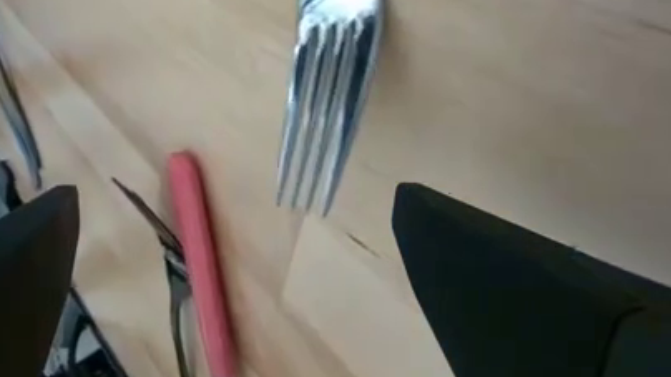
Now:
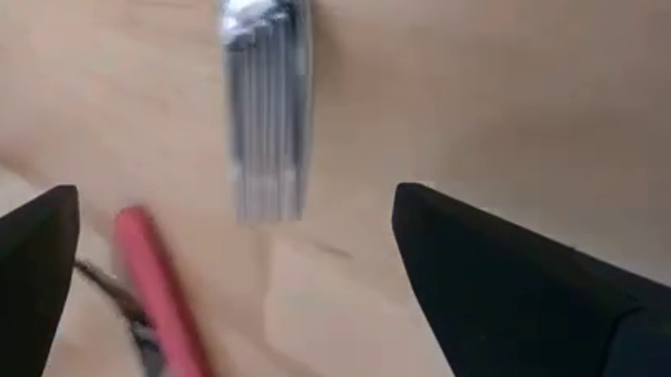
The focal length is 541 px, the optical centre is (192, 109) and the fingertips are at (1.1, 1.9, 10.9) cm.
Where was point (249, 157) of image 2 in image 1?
[297, 151]
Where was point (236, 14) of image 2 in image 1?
[313, 14]
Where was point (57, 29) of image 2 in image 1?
out of view
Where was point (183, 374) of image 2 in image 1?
[202, 312]
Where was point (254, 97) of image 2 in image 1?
[313, 98]
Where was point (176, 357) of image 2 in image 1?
[199, 296]
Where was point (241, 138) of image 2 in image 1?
[294, 133]
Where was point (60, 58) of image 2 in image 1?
out of view
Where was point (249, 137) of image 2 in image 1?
[301, 133]
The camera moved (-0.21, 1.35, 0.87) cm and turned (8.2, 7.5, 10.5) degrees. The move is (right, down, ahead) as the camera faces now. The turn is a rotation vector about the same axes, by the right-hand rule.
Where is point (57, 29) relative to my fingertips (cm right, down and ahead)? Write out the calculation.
Same point in image 1: out of view, so can't triangulate
Depth by eye ≈ 20.2 cm
Right of the camera = (x − centre x) × depth / focal length = (57 − 192) × 20.2 / 541 = -5.0 cm
Down from the camera = (y − centre y) × depth / focal length = (29 − 109) × 20.2 / 541 = -3.0 cm
From the fingertips = (right, down, depth) − fingertips = (-5.0, -3.0, 20.2) − (1.1, 1.9, 10.9) = (-6.1, -4.9, 9.3) cm
Between the fingers? no
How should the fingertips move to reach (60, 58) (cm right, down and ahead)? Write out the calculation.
Same point in image 1: out of view, so can't triangulate
Depth by eye ≈ 20.6 cm
Right of the camera = (x − centre x) × depth / focal length = (60 − 192) × 20.6 / 541 = -5.0 cm
Down from the camera = (y − centre y) × depth / focal length = (58 − 109) × 20.6 / 541 = -1.9 cm
From the fingertips = (right, down, depth) − fingertips = (-5.0, -1.9, 20.6) − (1.1, 1.9, 10.9) = (-6.1, -3.8, 9.7) cm
Between the fingers? no
